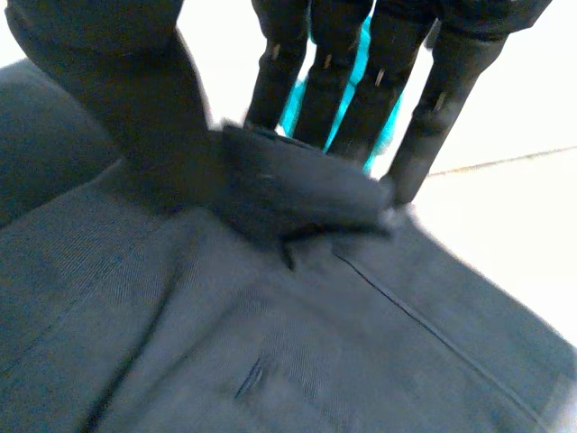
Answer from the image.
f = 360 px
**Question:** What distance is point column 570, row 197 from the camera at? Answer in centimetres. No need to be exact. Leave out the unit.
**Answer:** 68

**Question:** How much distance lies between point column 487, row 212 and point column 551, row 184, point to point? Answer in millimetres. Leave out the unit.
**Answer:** 131

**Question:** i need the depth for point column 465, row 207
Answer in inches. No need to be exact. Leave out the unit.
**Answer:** 31

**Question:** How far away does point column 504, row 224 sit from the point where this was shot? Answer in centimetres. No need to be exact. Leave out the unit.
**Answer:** 71

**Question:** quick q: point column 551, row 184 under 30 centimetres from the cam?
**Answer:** no

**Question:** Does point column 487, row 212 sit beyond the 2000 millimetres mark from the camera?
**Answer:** no

